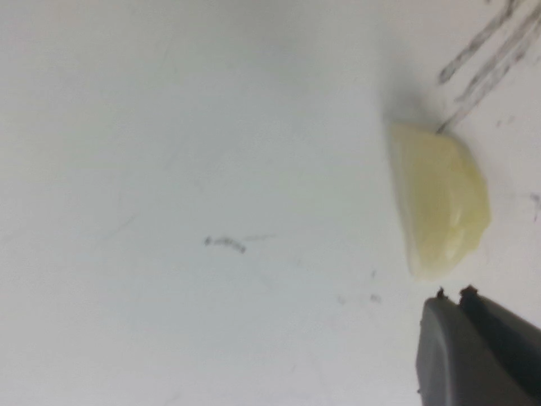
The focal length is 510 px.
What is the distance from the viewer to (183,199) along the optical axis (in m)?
0.199

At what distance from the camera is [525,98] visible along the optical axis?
19.8cm

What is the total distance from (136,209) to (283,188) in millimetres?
58

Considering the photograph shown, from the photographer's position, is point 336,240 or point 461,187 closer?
point 461,187

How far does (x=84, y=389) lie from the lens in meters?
0.203

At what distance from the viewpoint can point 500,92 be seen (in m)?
0.198

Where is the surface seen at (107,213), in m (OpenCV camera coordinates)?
(-0.064, 0.004, 0.199)

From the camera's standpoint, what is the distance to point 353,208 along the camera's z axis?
0.657 ft

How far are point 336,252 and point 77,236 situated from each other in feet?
0.336

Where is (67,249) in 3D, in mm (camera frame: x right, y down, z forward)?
(-80, 18, 200)

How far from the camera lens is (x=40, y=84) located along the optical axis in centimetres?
19.6

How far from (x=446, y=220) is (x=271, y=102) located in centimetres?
7.7

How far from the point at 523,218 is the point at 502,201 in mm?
10

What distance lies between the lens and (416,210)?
18.6 cm

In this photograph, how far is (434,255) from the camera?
185 mm

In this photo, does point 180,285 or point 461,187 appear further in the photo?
point 180,285

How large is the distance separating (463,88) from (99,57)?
139mm

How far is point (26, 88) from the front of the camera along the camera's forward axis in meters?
0.196

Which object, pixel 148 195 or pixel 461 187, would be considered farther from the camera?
pixel 148 195

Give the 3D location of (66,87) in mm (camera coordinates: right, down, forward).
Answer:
(-79, -45, 196)

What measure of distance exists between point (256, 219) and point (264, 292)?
0.029 meters
